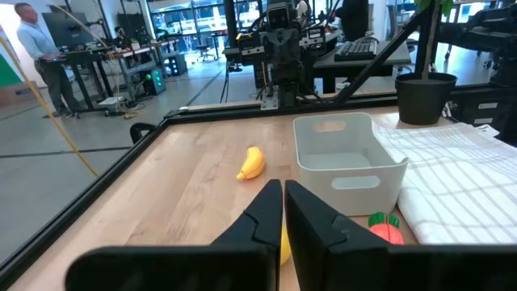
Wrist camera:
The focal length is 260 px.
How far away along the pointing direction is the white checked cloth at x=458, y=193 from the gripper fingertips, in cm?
21.0 centimeters
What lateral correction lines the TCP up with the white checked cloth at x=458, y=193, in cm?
right by 25.4 centimeters
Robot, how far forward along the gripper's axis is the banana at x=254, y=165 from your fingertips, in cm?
32.9 centimeters
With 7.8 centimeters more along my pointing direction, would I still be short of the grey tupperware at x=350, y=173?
yes
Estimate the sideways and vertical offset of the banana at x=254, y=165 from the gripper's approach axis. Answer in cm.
left by 2.3 centimeters, then down by 13.1 centimeters
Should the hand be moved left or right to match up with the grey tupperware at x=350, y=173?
right
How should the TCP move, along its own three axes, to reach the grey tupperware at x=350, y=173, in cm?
right by 9.6 centimeters, then down by 7.8 centimeters, then forward by 18.6 centimeters
